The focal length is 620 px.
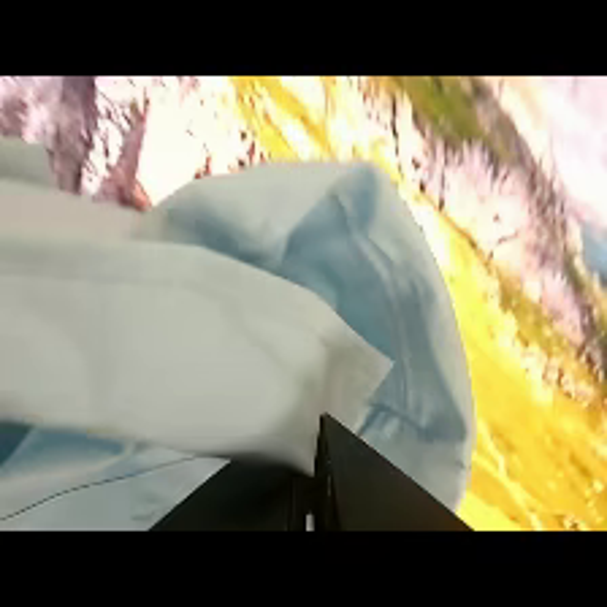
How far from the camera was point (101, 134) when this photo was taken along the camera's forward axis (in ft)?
1.022

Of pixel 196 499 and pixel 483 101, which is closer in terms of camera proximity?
pixel 196 499

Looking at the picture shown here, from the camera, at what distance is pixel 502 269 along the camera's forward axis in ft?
1.058

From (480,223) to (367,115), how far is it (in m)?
0.081

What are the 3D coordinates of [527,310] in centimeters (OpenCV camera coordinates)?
(13.5, -1.4, 32.3)

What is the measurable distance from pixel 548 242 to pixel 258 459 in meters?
0.250

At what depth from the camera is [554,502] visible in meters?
0.319

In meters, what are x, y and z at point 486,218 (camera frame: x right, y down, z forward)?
(0.114, -0.062, 0.322)

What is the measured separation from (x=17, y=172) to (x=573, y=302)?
0.288 metres

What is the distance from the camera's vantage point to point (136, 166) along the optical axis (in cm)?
31.2

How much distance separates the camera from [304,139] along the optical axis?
318mm

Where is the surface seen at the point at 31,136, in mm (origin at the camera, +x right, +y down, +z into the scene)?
(-116, -99, 308)

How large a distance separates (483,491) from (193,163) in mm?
222

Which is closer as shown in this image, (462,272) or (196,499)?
(196,499)

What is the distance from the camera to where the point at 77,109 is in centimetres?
31.1

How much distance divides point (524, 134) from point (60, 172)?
23.7 cm

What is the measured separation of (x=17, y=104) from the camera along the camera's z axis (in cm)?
30.7

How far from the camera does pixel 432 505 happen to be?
0.113m

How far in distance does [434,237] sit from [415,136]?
53mm

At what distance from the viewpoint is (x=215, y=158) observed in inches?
12.38

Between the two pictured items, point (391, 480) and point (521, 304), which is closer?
point (391, 480)
